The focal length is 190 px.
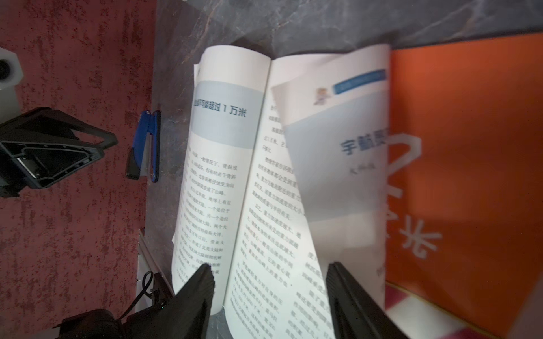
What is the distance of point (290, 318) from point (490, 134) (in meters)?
0.17

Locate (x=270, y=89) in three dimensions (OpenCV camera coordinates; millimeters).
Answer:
(3, -68, 179)

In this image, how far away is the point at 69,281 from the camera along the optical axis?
1.625 feet

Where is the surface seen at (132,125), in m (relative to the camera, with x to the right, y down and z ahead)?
(-0.382, -0.108, 0.539)

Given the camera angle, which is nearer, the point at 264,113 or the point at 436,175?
the point at 436,175

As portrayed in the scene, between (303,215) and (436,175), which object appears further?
(303,215)

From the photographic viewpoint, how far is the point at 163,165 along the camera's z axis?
16.52 inches

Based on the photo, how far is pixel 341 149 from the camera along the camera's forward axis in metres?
0.10

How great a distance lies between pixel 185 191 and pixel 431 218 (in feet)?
0.70

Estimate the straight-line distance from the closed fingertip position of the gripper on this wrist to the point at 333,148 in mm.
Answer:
70

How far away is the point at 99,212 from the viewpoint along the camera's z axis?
0.52m

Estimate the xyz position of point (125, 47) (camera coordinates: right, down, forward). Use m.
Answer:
(-0.379, -0.295, 0.506)

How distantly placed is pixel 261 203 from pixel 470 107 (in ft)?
0.48

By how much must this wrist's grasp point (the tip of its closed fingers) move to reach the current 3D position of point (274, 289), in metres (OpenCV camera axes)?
(0.005, 0.049, 0.071)

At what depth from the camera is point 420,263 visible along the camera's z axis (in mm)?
97

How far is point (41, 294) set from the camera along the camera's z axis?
46.5cm

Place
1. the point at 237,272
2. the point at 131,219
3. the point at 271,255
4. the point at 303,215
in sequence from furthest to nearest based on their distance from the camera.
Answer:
the point at 131,219, the point at 237,272, the point at 271,255, the point at 303,215

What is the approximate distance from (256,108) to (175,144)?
0.824 feet

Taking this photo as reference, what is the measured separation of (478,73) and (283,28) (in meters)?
0.14

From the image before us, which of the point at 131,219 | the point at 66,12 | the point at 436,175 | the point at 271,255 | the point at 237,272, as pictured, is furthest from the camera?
the point at 131,219

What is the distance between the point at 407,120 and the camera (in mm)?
102

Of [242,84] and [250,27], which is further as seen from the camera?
[250,27]

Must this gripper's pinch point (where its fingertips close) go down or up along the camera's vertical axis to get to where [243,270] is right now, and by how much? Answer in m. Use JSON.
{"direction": "down", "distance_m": 0.050}

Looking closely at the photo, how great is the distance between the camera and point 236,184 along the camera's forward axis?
19.4cm

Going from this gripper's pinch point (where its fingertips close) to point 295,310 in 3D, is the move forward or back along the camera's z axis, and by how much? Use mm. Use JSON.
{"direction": "forward", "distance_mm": 55}

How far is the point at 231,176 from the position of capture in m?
0.19

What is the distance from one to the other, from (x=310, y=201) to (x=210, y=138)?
4.63 inches
